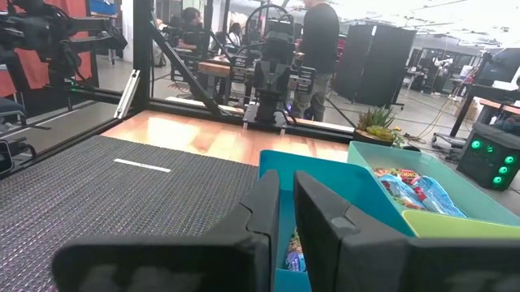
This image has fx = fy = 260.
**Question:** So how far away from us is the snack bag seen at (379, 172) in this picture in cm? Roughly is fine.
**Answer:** 54 cm.

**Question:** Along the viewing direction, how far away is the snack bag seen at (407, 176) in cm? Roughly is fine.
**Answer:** 55 cm.

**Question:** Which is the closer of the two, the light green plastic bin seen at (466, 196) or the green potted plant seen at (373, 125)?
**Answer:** The light green plastic bin.

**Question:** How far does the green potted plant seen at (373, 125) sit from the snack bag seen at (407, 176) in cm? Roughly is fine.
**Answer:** 18 cm.

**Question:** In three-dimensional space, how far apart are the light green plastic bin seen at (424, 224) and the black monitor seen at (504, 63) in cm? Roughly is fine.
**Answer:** 428 cm.

